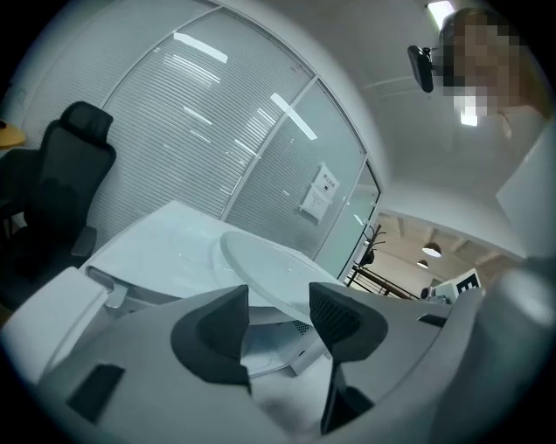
does point (x=240, y=218) exceed 20 inches in distance from the camera
[A] No [B] Yes
Answer: [B]
How far away from the viewer does point (x=397, y=170) sit?
[A] 122.1 inches [B] 74.4 inches
Answer: [B]
Work out how far point (x=376, y=123) is from the camera's viewpoint.
[A] 50.7 inches [B] 85.0 inches
Answer: [A]
What's the distance from my viewpoint to point (x=268, y=197)?
[A] 17.3 inches [B] 36.7 inches
Answer: [B]
